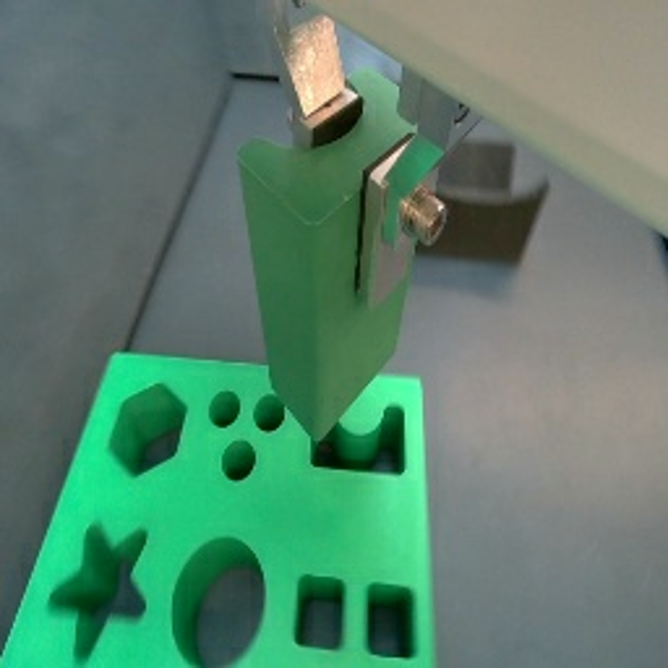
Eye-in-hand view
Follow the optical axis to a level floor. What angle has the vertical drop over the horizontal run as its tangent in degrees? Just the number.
53
